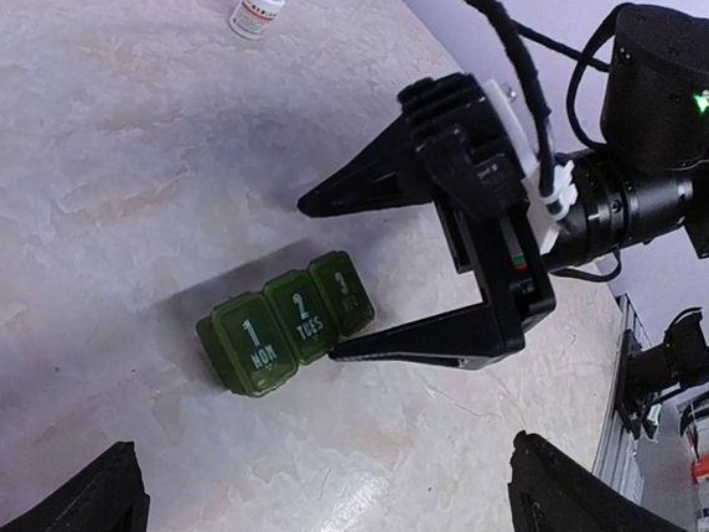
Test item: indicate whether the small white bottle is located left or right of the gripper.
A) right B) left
B)

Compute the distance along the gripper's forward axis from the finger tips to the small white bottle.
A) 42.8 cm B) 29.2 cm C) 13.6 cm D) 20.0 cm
B)

